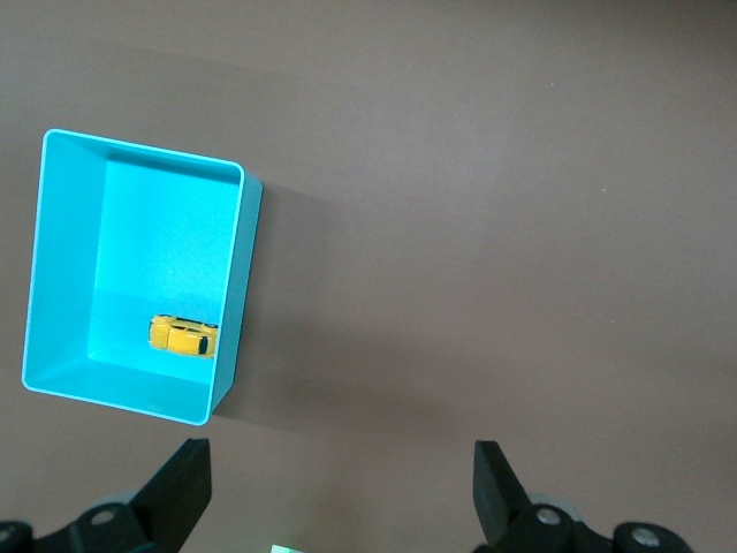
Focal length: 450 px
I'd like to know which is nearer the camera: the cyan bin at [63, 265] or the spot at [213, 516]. cyan bin at [63, 265]
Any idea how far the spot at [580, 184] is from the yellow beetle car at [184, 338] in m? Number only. 0.56
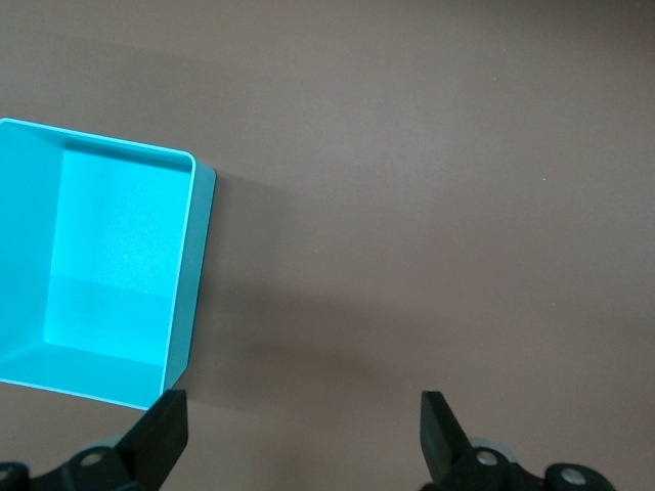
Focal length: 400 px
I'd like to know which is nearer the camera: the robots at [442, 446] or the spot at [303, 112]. robots at [442, 446]
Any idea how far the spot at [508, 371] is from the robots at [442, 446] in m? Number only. 0.51
